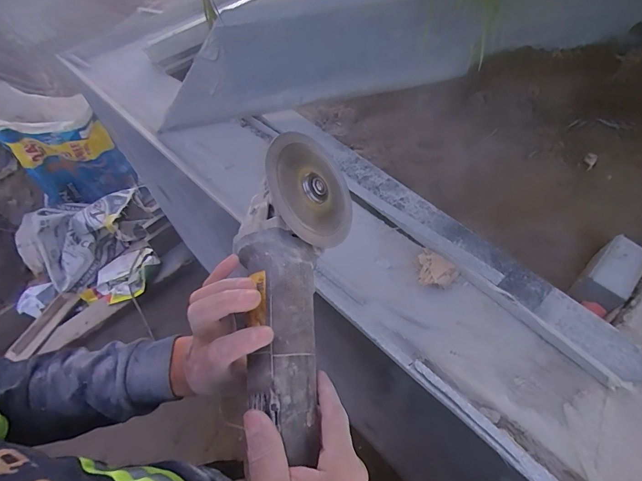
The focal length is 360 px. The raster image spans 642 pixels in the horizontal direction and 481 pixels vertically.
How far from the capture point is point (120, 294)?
1683 millimetres

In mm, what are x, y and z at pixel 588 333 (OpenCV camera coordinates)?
(339, 118, 445)

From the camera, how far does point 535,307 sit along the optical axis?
1.559ft

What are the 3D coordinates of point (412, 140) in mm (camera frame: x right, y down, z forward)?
(202, -220, 785)

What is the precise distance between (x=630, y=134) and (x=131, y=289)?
1.848 m

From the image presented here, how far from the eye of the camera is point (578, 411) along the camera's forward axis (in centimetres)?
41.2

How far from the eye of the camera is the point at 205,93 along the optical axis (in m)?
0.746

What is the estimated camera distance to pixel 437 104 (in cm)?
79.6

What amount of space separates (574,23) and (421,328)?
0.841m

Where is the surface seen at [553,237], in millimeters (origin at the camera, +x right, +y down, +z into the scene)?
(432, -7, 653)

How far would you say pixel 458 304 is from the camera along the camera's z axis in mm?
512

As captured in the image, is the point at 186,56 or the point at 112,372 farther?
the point at 186,56

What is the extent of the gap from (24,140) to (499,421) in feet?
6.569

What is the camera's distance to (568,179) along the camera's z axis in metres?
0.712

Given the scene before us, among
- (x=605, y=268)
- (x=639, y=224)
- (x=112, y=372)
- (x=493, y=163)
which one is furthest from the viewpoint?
(x=493, y=163)

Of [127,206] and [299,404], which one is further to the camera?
[127,206]

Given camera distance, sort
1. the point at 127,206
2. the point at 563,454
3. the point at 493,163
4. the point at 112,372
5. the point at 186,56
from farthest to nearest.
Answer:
1. the point at 127,206
2. the point at 186,56
3. the point at 493,163
4. the point at 563,454
5. the point at 112,372

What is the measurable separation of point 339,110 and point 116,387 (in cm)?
73.4

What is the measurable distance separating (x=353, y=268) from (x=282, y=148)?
0.281 metres

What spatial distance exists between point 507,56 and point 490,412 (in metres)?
0.756

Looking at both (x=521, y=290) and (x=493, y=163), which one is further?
(x=493, y=163)

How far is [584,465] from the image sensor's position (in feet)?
1.256

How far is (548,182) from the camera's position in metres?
0.713
